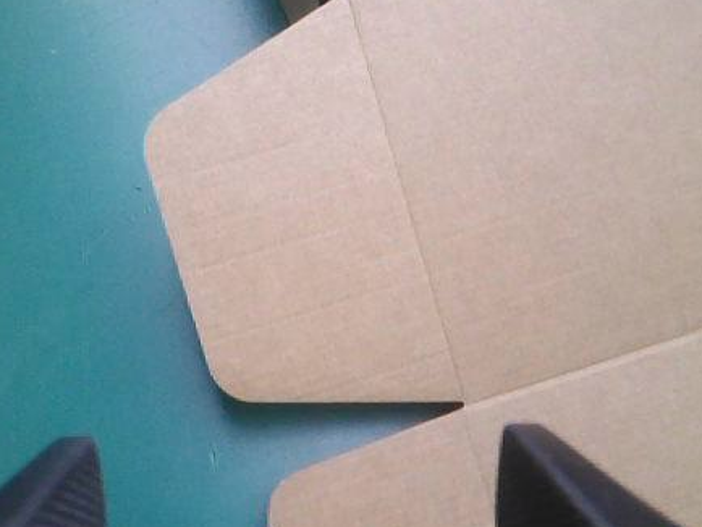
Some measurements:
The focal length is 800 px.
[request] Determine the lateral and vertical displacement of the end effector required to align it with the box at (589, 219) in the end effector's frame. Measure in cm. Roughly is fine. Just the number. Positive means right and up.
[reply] (+13, -3)
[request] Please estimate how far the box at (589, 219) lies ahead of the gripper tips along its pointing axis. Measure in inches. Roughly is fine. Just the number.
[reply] 9
